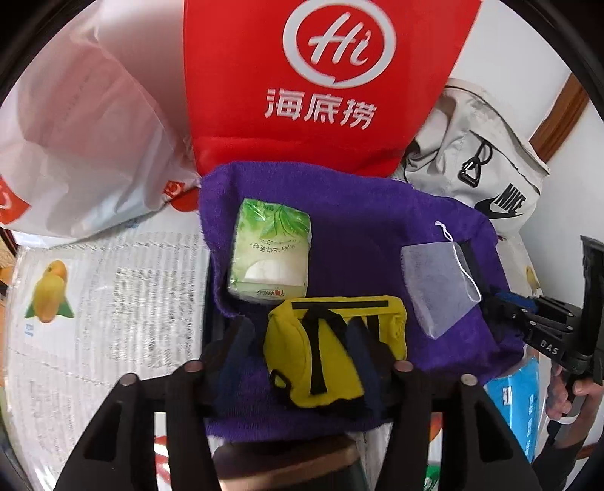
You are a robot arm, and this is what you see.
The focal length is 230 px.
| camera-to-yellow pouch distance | 145 mm. |
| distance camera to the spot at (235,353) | 90 mm. |
